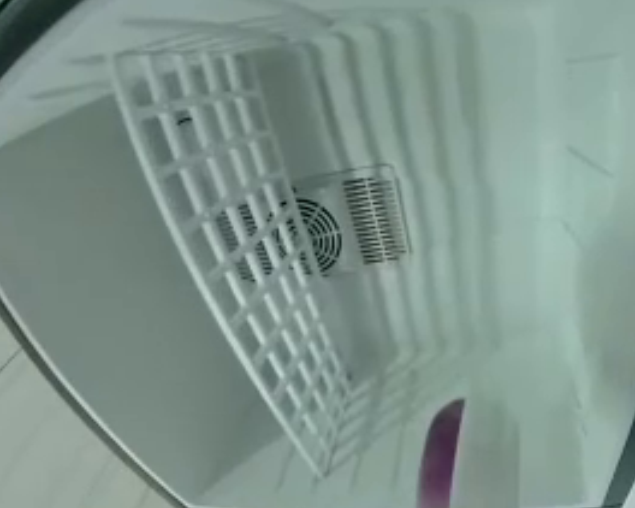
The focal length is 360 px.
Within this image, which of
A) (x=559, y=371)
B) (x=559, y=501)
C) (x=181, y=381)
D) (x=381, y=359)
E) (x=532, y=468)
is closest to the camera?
(x=559, y=501)

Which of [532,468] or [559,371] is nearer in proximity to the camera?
[532,468]

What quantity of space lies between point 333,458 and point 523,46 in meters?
0.41

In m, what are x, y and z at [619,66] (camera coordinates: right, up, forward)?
(0.135, 0.107, 0.142)

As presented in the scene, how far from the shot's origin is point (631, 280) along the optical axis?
0.14 m

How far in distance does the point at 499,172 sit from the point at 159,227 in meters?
0.33

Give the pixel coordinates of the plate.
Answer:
[482,465]

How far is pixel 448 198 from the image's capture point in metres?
0.34

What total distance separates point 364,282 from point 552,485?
0.933 ft

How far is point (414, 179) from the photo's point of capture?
347 mm

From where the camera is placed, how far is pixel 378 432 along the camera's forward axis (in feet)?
1.12

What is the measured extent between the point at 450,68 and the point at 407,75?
0.119 ft

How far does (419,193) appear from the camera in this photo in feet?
1.15

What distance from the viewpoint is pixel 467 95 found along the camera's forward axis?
300 millimetres

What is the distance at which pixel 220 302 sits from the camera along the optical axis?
0.839 feet

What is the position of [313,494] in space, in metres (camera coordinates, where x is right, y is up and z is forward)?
(-0.018, -0.221, 0.304)

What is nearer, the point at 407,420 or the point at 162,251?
the point at 407,420

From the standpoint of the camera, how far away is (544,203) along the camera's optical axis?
0.998 ft
